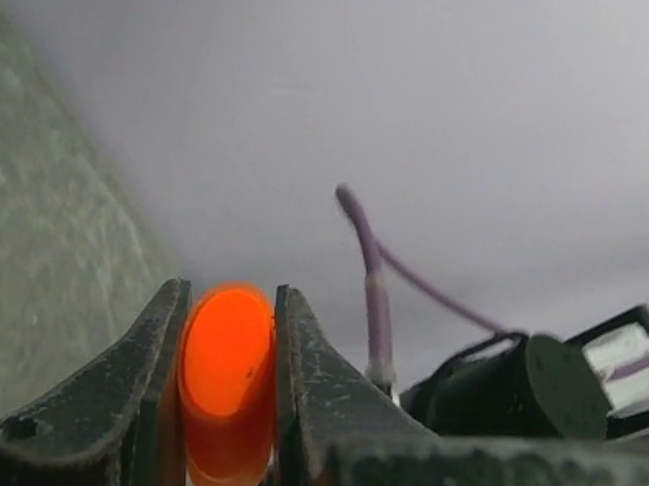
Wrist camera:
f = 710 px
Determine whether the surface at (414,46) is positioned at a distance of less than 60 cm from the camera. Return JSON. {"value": false}
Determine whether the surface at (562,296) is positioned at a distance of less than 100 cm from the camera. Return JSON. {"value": true}
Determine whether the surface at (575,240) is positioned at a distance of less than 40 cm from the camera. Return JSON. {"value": false}
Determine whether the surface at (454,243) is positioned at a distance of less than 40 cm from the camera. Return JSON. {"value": false}
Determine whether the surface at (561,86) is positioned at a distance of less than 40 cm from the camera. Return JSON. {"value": false}
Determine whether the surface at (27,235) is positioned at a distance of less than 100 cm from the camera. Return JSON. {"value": true}
